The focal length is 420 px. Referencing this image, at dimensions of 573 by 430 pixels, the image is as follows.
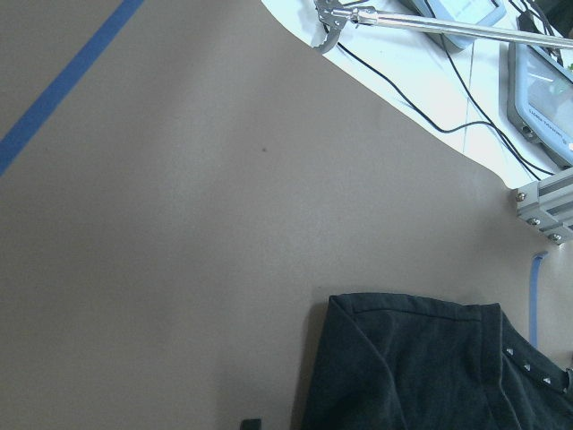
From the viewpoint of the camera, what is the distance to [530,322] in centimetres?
36.0

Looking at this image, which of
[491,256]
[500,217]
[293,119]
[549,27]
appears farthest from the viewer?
[549,27]

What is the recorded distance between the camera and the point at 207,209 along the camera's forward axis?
0.249m

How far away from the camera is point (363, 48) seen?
0.560m

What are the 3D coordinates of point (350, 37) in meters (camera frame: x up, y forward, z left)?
(0.240, 0.554, -0.085)

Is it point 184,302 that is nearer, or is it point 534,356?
point 184,302

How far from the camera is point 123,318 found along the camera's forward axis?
20.7 cm

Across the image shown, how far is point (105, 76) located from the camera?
0.809 feet

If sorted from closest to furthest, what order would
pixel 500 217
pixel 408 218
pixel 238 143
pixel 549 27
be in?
pixel 238 143
pixel 408 218
pixel 500 217
pixel 549 27

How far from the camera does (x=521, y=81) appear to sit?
0.692 meters

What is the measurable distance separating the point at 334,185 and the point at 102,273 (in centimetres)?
16.7

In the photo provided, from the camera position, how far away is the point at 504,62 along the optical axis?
0.750 metres

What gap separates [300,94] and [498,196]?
0.220m

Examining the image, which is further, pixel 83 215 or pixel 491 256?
pixel 491 256

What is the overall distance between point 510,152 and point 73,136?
24.92 inches

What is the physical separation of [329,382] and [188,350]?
86 mm

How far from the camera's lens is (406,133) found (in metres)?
0.366

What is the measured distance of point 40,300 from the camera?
19.2cm

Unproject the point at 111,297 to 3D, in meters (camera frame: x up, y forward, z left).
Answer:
(-0.040, 0.207, 0.087)

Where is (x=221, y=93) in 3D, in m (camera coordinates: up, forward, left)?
(0.084, 0.284, 0.045)

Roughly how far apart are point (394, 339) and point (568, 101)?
2.364 feet

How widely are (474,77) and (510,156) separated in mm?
143
